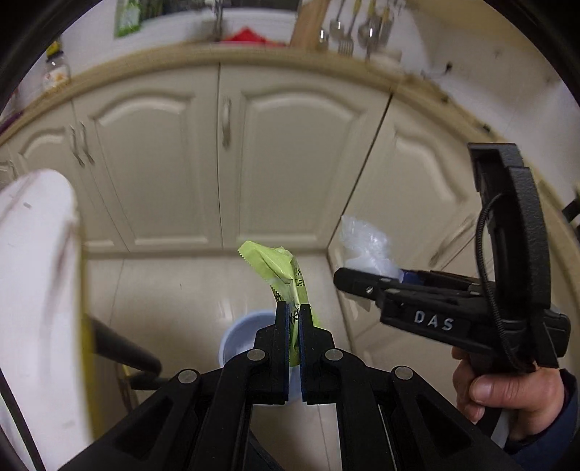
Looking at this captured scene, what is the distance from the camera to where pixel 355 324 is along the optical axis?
84.4 cm

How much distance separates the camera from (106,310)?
0.71 meters

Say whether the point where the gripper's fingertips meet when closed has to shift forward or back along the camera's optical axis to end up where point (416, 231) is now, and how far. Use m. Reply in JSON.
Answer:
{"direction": "forward", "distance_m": 0.384}

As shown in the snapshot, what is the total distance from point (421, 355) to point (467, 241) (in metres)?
0.31

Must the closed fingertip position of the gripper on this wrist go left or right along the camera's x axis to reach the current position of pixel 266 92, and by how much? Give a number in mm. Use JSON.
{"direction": "left", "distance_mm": 55}

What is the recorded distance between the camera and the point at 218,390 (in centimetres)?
6.0

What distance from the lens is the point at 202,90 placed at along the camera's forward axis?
0.42 metres

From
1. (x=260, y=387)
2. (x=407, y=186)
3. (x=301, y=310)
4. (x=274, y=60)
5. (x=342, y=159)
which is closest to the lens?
(x=260, y=387)

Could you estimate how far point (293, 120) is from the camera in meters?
0.53

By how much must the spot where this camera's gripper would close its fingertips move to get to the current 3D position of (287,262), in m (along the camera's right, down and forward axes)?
(-0.001, -0.030, 0.019)

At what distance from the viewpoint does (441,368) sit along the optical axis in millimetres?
400

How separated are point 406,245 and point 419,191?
0.15m

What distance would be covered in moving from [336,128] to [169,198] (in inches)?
22.02

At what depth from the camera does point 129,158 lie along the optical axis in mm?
512

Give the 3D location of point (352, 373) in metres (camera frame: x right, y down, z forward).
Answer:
(0.021, 0.040, 0.069)

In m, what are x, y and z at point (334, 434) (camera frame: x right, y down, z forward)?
(0.150, 0.609, 0.605)

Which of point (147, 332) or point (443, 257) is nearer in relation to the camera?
point (443, 257)

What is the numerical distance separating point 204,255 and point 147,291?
0.952ft

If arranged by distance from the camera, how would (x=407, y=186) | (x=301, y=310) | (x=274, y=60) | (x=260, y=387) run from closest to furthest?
(x=260, y=387) → (x=301, y=310) → (x=274, y=60) → (x=407, y=186)

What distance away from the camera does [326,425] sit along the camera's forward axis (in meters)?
0.62

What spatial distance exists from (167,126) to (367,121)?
1.786 feet

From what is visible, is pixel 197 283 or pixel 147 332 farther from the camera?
pixel 197 283

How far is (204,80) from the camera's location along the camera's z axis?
39.8cm

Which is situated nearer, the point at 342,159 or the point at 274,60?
the point at 274,60

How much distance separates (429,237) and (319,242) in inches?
22.05

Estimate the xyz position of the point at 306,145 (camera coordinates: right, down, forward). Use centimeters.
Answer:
(4.7, -30.9, 60.2)

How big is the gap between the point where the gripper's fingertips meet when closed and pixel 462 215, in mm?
429
